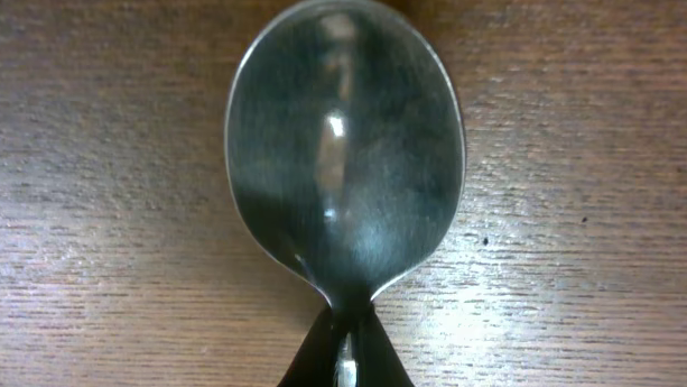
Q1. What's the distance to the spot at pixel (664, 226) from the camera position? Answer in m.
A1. roughly 0.079 metres

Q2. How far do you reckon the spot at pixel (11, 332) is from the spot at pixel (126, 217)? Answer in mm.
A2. roughly 59 millimetres

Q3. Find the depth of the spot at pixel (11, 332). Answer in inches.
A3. roughly 4.0 inches

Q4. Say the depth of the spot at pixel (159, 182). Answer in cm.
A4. roughly 7.7 centimetres

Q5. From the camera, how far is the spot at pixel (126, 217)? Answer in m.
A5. roughly 0.082 metres

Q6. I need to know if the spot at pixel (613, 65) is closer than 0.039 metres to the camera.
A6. no

